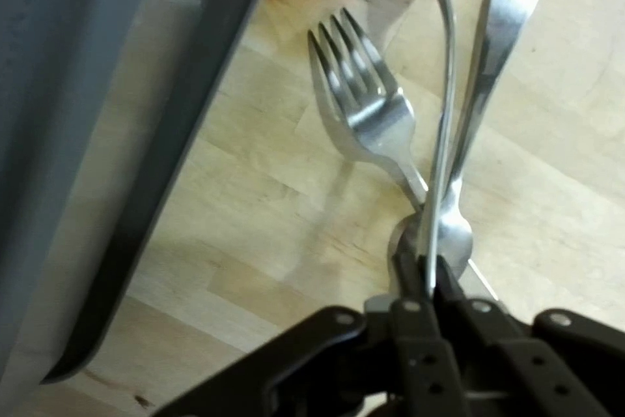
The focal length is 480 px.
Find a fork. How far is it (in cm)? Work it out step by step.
Location: (375, 113)
Edges: (349, 128), (403, 94)
Size in the image = sqrt((403 - 349)^2 + (128 - 94)^2) = 64 px
Real size ≈ 2.7 cm
Depth = focal length * real size / size in the image = 480 * 2.7 / 64 = 20.2 cm
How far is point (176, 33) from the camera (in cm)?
14.9
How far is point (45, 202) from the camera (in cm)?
10.6
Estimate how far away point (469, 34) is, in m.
0.206
